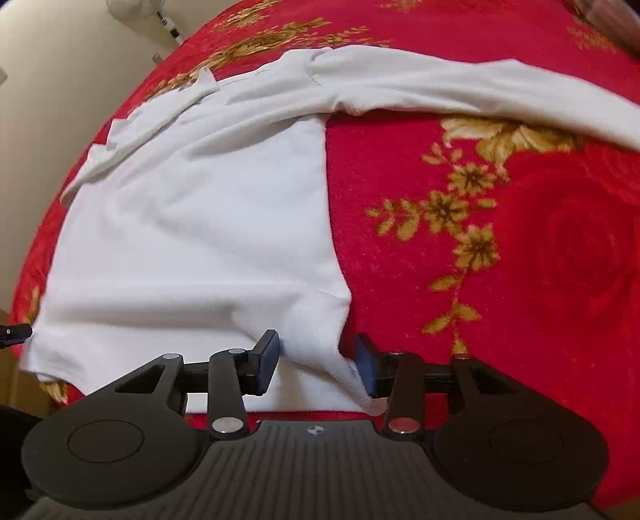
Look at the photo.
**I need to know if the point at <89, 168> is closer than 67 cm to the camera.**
yes

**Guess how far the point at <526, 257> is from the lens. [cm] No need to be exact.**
16 cm

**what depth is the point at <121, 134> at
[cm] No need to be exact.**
42 cm

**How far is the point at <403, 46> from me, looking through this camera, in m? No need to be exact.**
0.32 m

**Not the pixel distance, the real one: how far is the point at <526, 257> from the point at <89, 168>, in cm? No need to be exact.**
61 cm

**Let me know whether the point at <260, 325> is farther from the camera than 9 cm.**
yes

